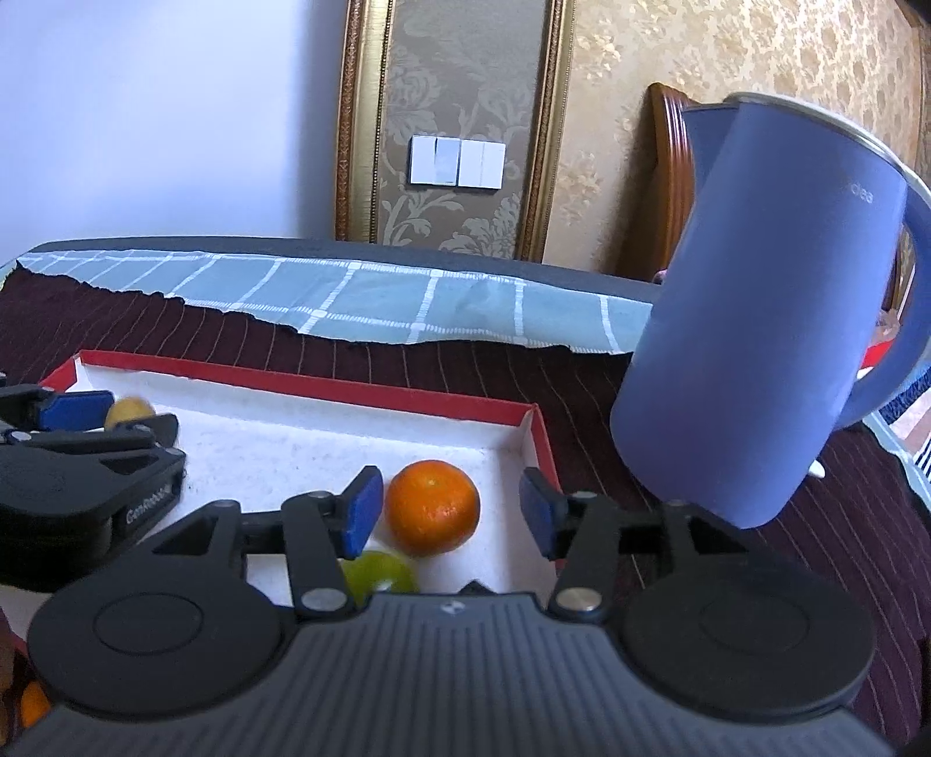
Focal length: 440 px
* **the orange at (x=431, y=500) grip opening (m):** 0.041
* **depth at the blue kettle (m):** 0.181
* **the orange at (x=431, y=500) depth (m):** 0.174
